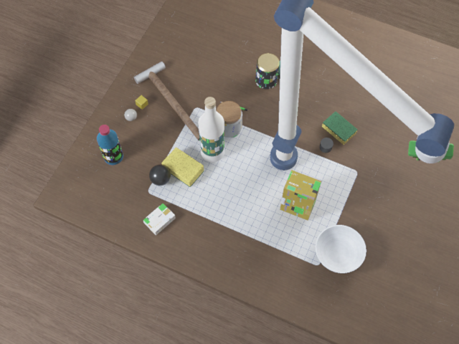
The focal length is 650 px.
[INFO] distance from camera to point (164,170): 2.0 m
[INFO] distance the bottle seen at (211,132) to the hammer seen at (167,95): 0.3 m
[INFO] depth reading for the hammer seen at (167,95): 2.2 m
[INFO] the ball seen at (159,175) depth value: 2.0 m
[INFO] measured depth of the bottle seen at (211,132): 1.9 m
